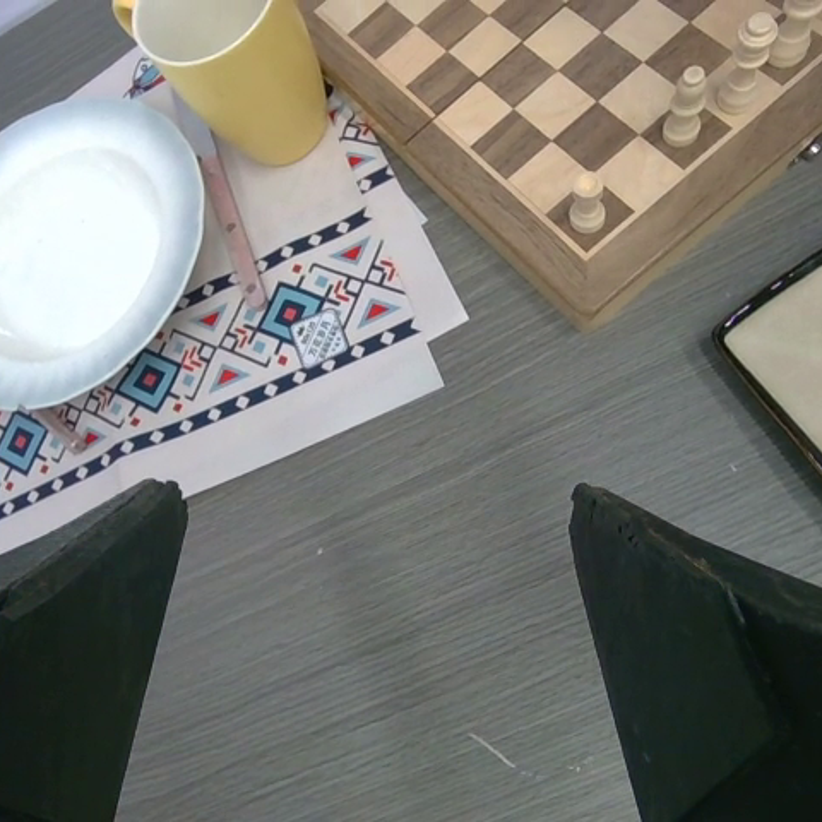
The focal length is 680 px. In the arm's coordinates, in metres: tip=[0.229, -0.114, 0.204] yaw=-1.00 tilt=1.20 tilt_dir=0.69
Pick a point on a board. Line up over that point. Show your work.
Board: pixel (504, 98)
Where the gripper would land: (487, 565)
Offset right in the image ≈ 0.024 m
Offset up in the image ≈ 0.243 m
Image right, in the arm's axes = (cos(yaw), sin(yaw)) = (cos(-1.00), sin(-1.00)) = (0.540, -0.841)
Image up, in the arm's axes = (-sin(yaw), cos(yaw)) = (0.841, 0.540)
Move = offset right * image right + offset up * image up = 0.024 * (0.540, -0.841) + 0.243 * (0.841, 0.540) = (0.217, 0.111) m
Goal = tip + move = (0.229, -0.114) + (0.217, 0.111) = (0.446, -0.003) m
Distance to move = sqrt(0.217^2 + 0.111^2) = 0.244 m
Lined up before moving (within 0.02 m)? 0.244 >= 0.02, so no
